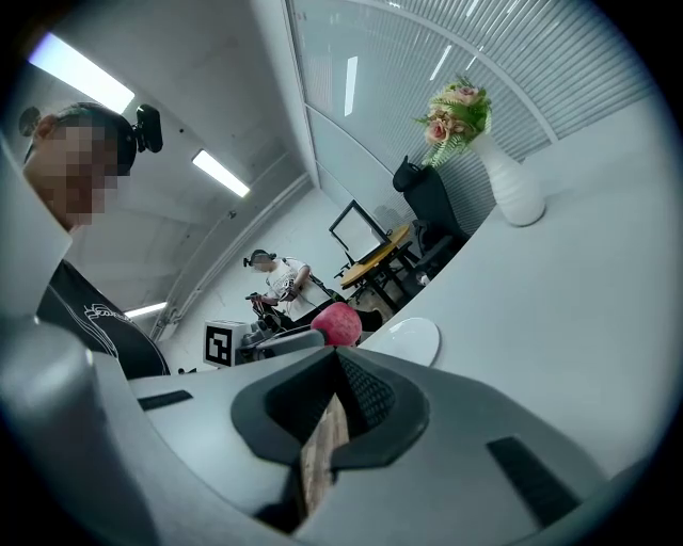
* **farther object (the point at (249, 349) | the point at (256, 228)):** The point at (256, 228)
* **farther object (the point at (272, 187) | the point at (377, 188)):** The point at (272, 187)
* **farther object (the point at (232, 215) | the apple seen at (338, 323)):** The point at (232, 215)
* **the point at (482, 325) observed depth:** 18.2 cm
